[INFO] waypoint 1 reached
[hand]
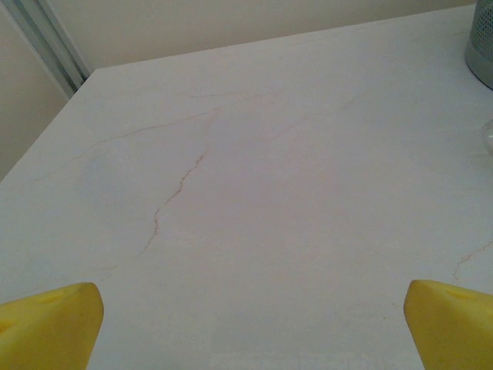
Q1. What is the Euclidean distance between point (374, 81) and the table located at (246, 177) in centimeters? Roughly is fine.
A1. around 16 cm

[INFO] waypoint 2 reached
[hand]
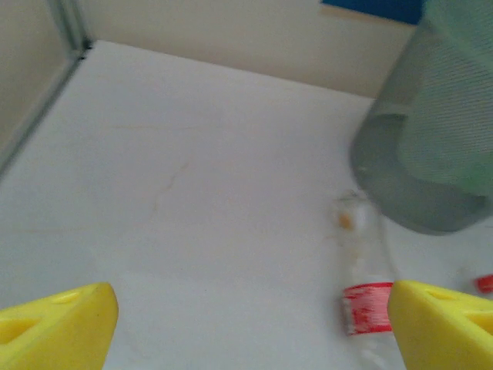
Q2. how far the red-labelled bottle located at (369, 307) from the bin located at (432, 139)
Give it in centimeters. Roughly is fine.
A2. around 19 cm

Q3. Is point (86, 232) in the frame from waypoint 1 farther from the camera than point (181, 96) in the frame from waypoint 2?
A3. no

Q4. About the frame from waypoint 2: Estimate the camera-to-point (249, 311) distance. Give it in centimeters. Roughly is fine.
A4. around 33 cm

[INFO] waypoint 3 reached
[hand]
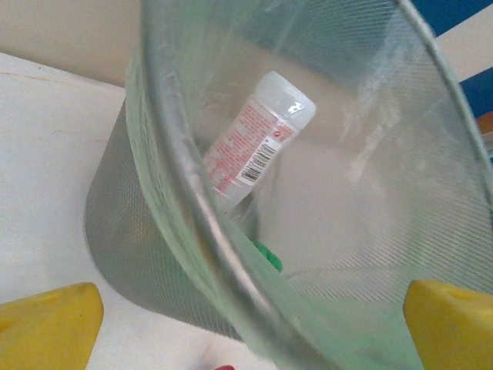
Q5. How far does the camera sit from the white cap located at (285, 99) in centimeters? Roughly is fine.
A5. around 24 cm

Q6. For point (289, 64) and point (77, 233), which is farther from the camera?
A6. point (77, 233)

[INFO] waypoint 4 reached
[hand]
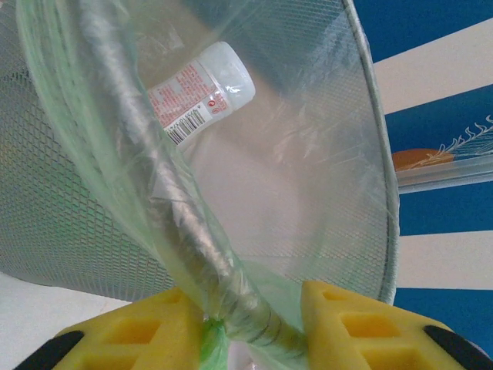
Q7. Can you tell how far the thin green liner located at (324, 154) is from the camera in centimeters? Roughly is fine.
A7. around 27 cm

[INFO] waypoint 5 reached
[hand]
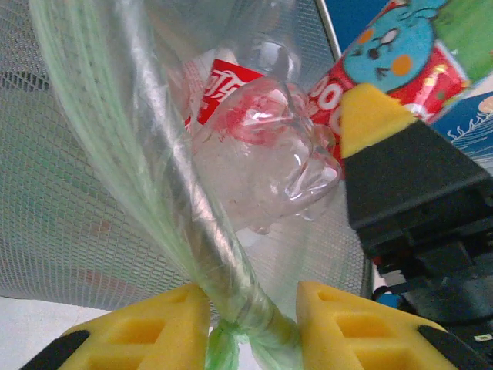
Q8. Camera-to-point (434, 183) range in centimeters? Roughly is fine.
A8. around 12 cm

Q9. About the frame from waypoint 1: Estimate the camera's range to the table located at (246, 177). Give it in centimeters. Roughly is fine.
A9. around 23 cm

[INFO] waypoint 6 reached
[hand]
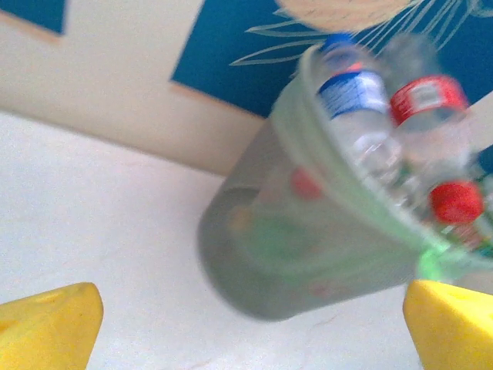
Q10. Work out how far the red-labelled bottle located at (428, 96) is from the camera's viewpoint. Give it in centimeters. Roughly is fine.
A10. around 25 cm

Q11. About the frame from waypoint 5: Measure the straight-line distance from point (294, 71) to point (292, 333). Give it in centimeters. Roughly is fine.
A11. around 24 cm

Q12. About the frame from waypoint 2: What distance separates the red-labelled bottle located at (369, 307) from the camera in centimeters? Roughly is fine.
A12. around 30 cm

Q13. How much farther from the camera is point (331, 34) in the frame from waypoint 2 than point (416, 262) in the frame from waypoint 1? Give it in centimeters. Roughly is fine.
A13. 33 cm

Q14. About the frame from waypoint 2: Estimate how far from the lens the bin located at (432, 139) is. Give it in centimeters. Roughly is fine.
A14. around 33 cm

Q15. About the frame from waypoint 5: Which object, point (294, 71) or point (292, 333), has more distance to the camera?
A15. point (294, 71)

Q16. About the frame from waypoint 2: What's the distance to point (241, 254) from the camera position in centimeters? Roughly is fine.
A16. around 36 cm

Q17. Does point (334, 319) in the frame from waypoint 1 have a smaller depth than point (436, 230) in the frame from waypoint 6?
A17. yes

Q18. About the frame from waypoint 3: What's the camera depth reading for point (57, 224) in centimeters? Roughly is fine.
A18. around 30 cm

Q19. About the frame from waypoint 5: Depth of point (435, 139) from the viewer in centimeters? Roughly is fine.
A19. around 13 cm

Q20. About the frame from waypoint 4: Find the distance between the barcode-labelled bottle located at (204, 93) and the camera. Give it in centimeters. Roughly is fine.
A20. around 22 cm

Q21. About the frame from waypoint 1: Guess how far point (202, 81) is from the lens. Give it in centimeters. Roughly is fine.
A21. around 35 cm

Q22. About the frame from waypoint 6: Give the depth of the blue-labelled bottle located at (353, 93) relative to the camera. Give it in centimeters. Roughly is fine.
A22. around 24 cm

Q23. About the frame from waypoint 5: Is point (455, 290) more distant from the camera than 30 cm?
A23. no

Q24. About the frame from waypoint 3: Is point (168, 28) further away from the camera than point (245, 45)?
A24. no

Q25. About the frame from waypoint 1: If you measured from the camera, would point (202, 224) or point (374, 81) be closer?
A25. point (202, 224)

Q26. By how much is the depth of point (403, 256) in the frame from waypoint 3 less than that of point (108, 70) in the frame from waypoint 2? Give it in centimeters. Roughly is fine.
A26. 25 cm

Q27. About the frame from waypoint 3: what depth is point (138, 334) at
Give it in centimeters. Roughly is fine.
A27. around 31 cm

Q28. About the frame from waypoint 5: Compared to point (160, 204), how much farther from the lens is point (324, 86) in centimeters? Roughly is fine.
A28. around 11 cm

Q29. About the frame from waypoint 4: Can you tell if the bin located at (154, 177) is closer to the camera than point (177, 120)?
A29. yes

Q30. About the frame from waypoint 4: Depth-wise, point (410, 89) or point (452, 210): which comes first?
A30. point (410, 89)

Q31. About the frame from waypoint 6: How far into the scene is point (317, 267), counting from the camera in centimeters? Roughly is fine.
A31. around 27 cm

